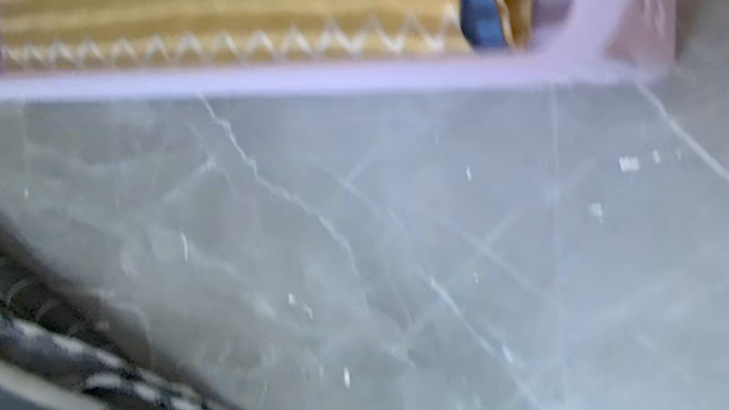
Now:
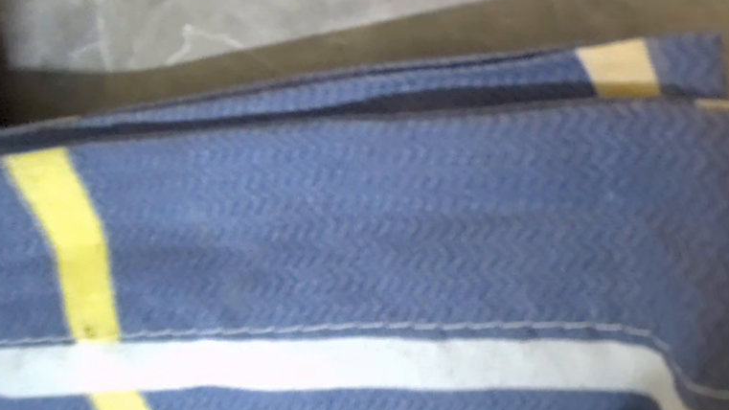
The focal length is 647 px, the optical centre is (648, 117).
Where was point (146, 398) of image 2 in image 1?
out of view
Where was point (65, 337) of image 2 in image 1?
out of view
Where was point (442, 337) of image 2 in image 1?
out of view
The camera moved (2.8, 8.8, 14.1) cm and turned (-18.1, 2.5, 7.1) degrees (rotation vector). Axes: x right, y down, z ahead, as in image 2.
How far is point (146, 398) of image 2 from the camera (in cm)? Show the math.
Same point in image 1: out of view, so can't triangulate
Depth by eye ≈ 10.0 cm
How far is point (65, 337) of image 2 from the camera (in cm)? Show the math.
Same point in image 1: out of view, so can't triangulate
Depth by eye ≈ 10.0 cm
